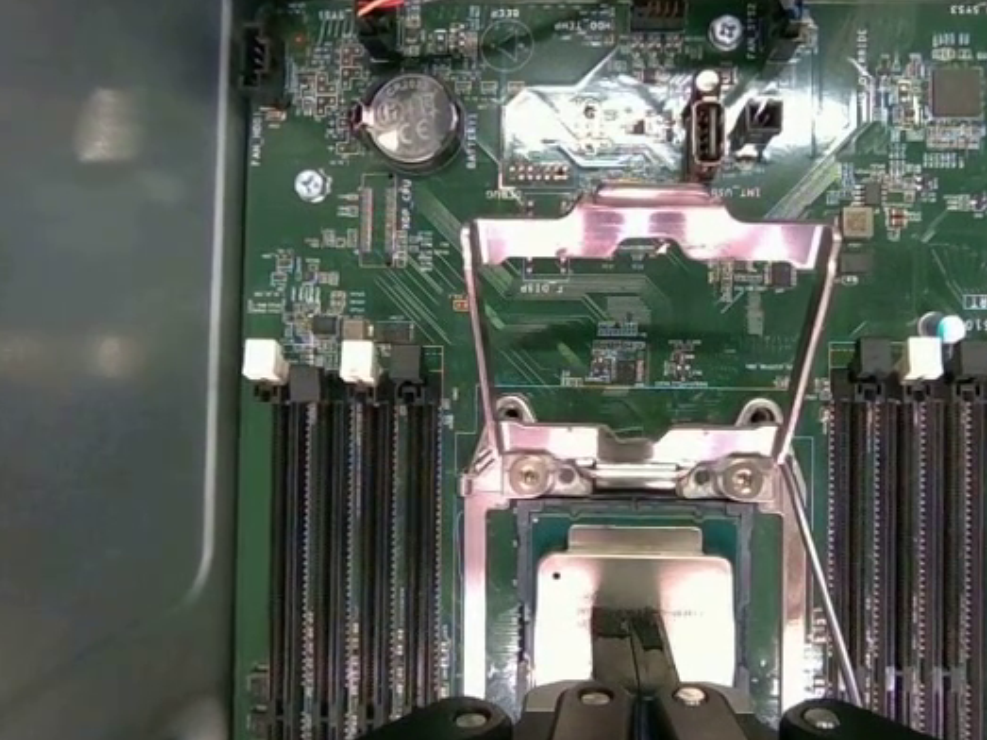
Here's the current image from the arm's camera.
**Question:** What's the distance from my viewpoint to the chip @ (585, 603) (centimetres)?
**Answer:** 15.8 cm

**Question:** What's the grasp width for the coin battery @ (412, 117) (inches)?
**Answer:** 0.9 in

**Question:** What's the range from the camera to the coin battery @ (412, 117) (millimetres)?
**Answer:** 165 mm

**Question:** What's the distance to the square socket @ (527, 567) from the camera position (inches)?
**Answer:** 6.4 in

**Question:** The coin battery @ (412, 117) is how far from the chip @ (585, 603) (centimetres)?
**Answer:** 11.2 cm

